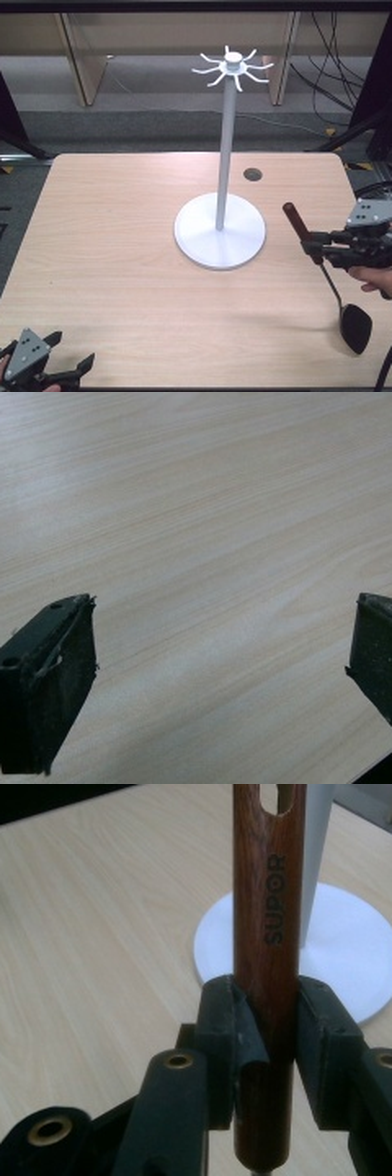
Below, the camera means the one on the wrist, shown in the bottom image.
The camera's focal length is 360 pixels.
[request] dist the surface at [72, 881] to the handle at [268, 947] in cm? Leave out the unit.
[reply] 43.6
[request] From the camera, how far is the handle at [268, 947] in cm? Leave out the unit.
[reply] 8.6
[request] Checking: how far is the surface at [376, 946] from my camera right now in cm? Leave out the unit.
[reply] 33.9
